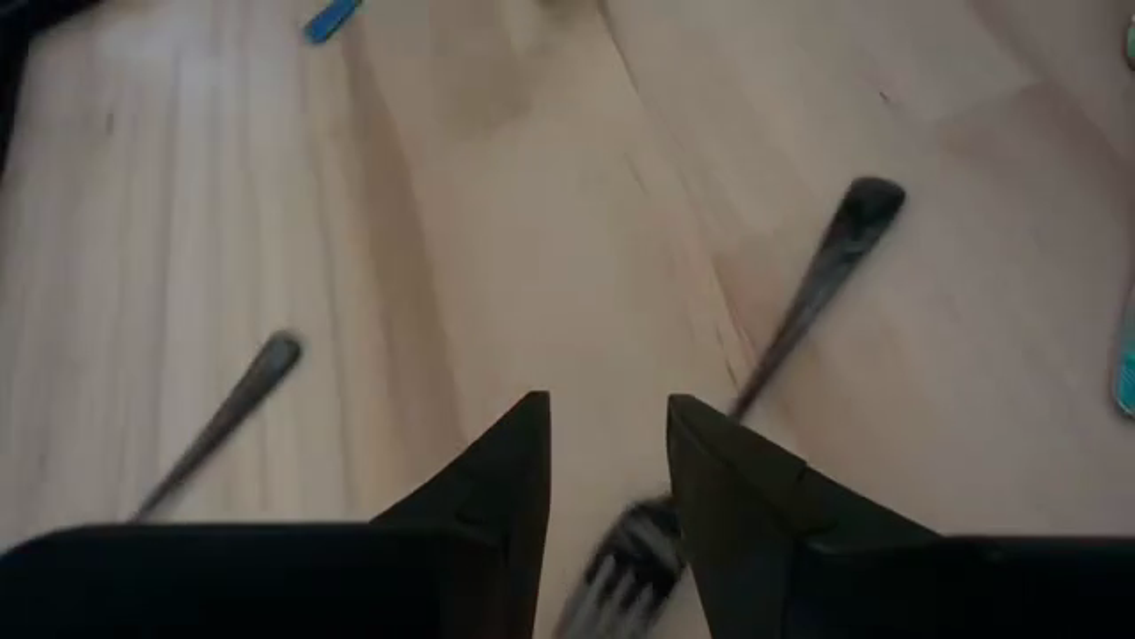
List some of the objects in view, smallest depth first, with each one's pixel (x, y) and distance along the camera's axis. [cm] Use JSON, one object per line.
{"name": "metal fork", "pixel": [637, 565], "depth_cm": 17.8}
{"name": "metal utensil", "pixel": [282, 352], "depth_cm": 25.5}

